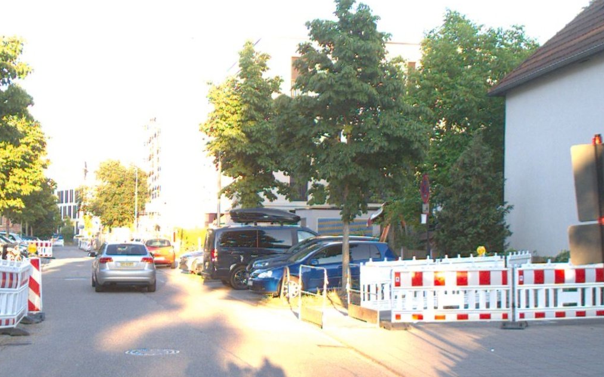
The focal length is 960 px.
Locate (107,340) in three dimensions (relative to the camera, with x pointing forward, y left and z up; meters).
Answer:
(14.87, 3.05, -2.28)

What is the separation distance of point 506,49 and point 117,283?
15.2 meters

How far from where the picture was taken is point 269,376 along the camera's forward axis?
445 inches

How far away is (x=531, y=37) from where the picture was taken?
34595mm

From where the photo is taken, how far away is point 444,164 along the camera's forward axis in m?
34.1

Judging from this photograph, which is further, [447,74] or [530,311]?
[447,74]

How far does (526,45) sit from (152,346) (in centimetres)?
2257

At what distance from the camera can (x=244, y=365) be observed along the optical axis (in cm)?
1208

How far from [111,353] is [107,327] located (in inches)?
153

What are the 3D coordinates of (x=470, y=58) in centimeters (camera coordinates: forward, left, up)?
(3330, -559, 414)

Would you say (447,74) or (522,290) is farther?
(447,74)

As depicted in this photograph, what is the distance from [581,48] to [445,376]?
53.0 feet

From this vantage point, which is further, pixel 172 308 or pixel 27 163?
pixel 27 163

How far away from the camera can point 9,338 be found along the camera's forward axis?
15.2m

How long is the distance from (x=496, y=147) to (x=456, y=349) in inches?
804

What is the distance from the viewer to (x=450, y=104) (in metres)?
32.3

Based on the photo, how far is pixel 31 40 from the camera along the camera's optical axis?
22474 millimetres

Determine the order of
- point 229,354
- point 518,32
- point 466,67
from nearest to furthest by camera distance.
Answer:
point 229,354
point 466,67
point 518,32

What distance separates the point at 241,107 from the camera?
34.5 metres

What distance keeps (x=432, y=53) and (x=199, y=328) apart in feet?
66.5

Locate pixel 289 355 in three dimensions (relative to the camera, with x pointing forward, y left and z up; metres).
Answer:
(13.29, 0.17, -2.20)

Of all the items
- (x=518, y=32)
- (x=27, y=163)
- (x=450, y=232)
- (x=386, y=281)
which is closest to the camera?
(x=386, y=281)

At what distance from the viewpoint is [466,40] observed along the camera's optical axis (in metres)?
33.4
